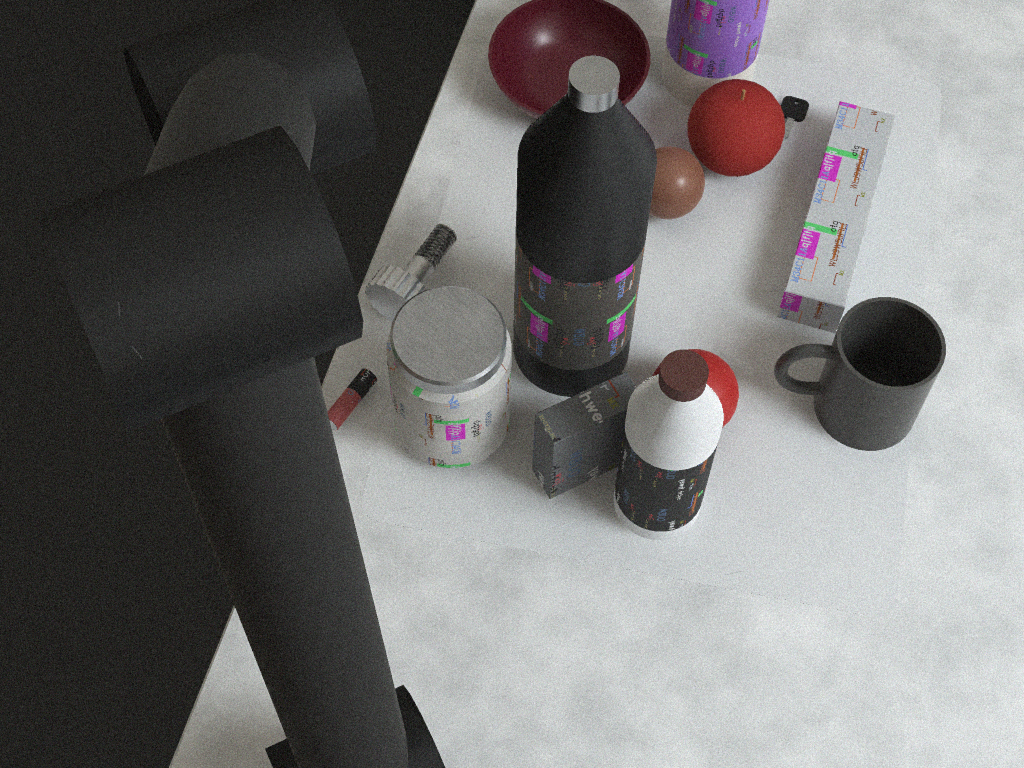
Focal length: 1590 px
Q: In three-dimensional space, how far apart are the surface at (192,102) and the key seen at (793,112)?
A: 0.77m
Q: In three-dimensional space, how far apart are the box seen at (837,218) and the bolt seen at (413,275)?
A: 0.33m
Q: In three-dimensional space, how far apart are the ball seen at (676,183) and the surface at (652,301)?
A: 0.09m
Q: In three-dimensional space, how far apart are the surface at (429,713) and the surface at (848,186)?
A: 0.52m
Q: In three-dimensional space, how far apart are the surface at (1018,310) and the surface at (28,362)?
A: 1.19m
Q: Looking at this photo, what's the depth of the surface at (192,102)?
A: 0.64m
